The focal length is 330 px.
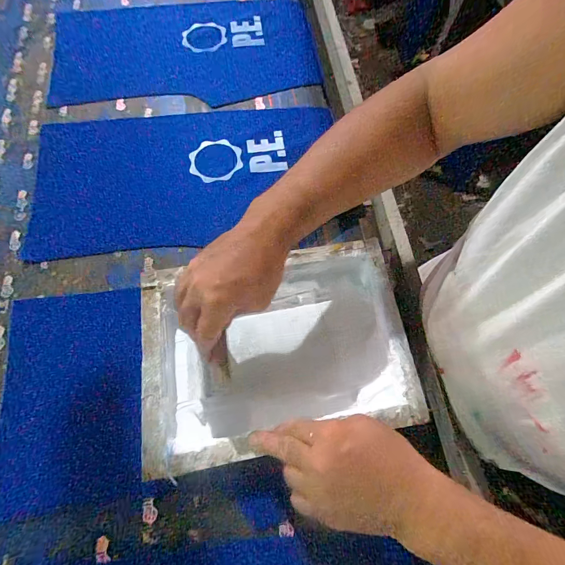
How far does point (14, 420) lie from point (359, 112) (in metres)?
0.555

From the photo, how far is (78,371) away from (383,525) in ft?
1.341

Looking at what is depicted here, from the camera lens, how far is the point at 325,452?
0.972 feet

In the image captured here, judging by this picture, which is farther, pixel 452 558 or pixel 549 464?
pixel 549 464

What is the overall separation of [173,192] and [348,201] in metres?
0.316

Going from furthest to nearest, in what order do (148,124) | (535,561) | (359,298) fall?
(148,124)
(359,298)
(535,561)

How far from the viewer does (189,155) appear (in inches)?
22.19

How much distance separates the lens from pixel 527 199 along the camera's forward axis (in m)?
0.257

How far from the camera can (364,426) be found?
31.1cm

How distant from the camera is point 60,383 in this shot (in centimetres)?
44.3

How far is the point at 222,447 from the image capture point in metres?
0.366

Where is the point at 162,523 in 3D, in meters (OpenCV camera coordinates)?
(-0.137, 0.276, 0.380)

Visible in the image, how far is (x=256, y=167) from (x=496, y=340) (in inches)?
16.83

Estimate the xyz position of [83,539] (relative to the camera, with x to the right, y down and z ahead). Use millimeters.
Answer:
(-222, 286, 370)

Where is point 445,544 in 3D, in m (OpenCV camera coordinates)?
(0.128, 0.207, 0.263)

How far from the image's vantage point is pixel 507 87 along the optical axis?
29.6 cm

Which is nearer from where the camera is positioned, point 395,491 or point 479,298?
point 395,491

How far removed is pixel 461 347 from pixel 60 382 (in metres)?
0.497

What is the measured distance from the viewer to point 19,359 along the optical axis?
1.473 ft

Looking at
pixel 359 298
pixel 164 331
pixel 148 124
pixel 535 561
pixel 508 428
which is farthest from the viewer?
pixel 148 124

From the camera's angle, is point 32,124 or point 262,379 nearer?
point 262,379

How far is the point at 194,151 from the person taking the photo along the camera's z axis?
56.5 cm

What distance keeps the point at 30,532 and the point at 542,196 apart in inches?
23.65
